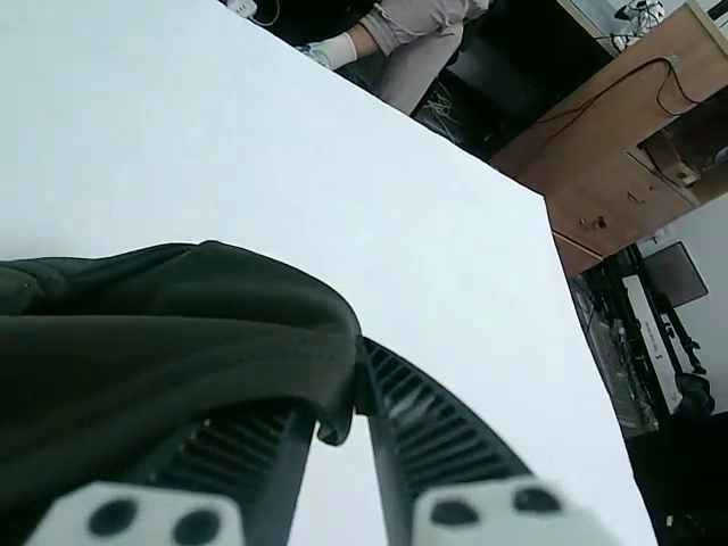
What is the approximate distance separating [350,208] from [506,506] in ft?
0.976

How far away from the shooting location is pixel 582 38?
6.279 feet

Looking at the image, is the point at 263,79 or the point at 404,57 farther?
the point at 404,57

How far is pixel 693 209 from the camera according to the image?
2.022 meters

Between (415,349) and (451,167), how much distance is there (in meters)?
0.213

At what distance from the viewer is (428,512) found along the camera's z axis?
75mm

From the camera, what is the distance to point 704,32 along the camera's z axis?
153.3 centimetres

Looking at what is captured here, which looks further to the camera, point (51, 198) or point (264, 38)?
point (264, 38)

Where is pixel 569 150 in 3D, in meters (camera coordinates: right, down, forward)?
(0.704, -0.443, 1.856)

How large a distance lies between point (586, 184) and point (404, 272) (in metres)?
1.657

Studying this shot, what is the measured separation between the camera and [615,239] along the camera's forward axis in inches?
84.22

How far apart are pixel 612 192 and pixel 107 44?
1887 mm

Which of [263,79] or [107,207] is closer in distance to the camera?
[107,207]

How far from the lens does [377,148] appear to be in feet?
1.370

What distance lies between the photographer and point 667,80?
5.293 ft

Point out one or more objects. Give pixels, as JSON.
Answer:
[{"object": "shirt", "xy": [172, 330]}]

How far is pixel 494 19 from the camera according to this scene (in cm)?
202.1

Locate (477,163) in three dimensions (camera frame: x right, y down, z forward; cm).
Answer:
(10.4, -11.1, 51.6)
